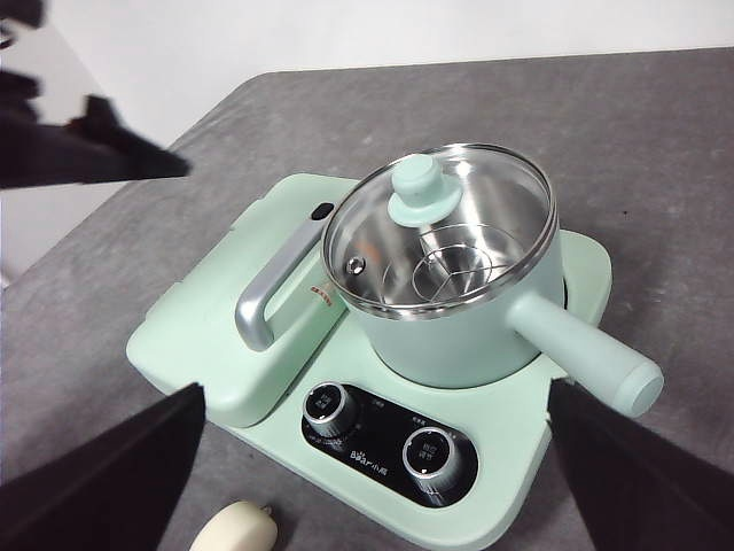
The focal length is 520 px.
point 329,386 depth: 364 mm.
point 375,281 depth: 339 mm.
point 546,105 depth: 639 mm.
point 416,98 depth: 767 mm.
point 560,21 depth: 677 mm.
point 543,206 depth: 312 mm.
